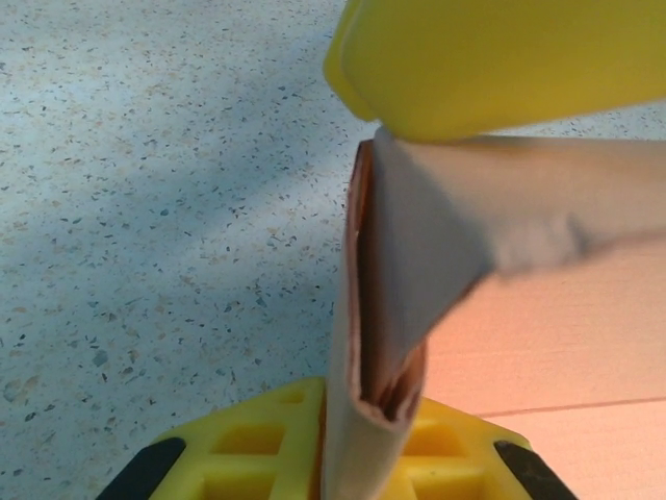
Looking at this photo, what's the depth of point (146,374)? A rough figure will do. 13 cm.
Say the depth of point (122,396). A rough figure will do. Approximately 12 cm.
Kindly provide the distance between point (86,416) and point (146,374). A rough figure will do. Around 2 cm, point to point.
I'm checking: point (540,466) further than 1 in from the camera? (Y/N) Y
